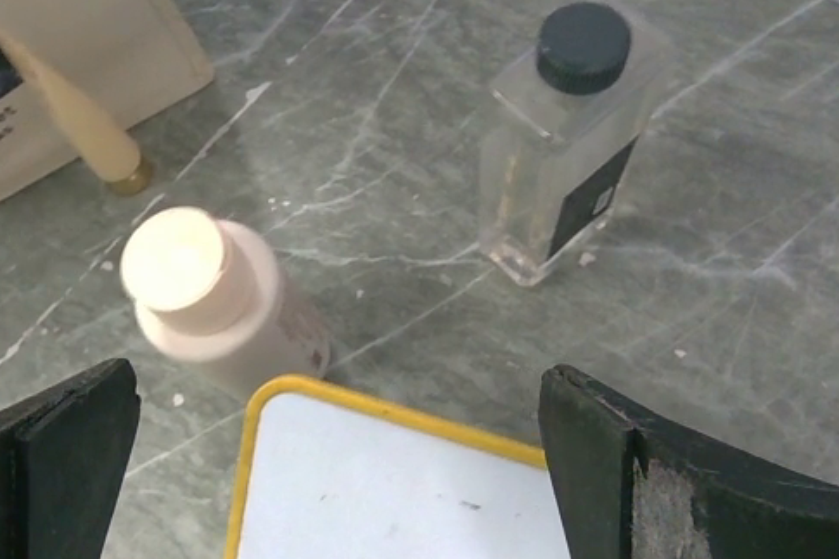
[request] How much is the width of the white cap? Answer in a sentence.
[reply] My estimate is 57 mm.
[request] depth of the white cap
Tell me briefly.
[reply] Close to 278 mm.
